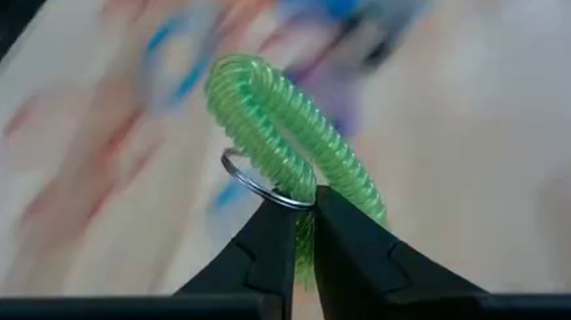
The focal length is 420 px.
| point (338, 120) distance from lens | 10 in |
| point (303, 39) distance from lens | 11 in |
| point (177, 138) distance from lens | 9 in |
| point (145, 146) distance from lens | 9 in |
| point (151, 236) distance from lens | 8 in |
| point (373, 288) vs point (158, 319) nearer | point (158, 319) |
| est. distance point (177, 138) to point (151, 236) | 2 in |
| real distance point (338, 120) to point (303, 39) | 3 in |
